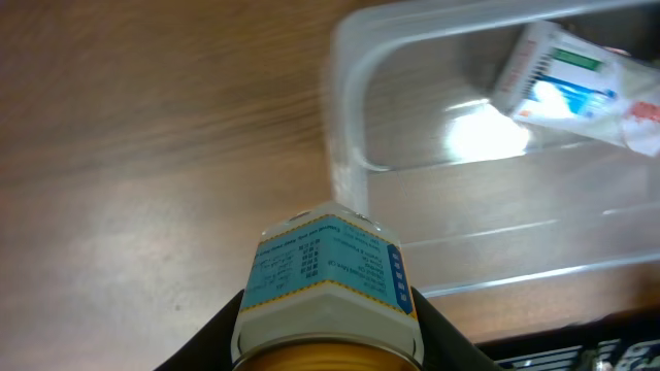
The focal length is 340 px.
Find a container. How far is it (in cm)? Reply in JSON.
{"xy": [328, 314], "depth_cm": 6.1}
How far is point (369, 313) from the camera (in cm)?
6.5
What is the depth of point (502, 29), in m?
0.19
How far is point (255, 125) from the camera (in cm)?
21.6
